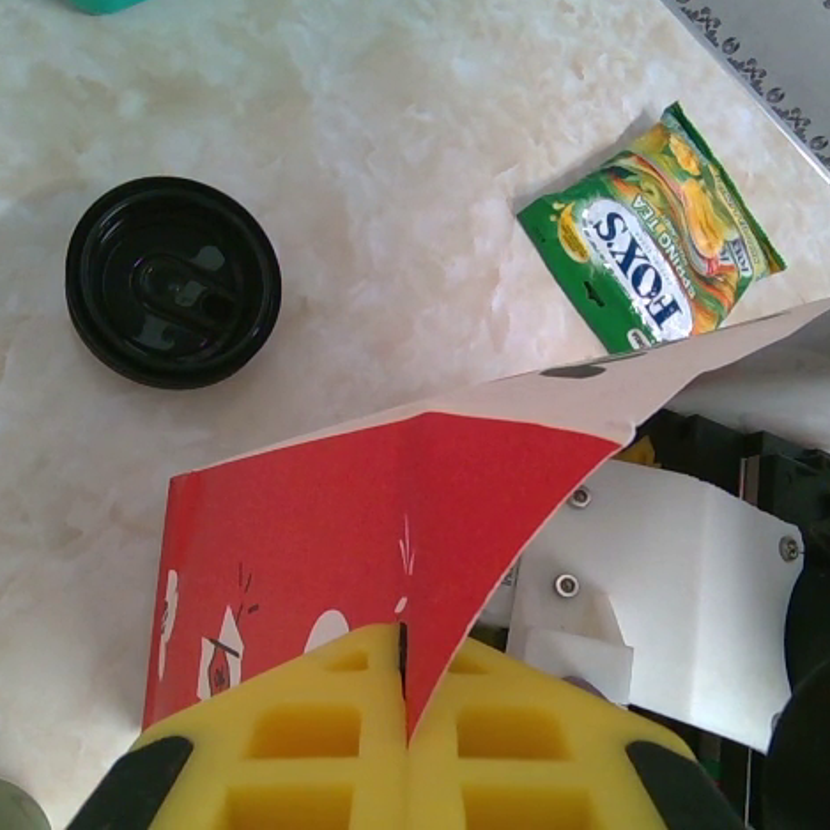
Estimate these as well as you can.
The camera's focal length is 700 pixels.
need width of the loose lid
About 8.9 centimeters
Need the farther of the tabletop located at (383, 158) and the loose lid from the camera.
The tabletop
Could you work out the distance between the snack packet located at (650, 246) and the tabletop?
About 16.8 centimeters
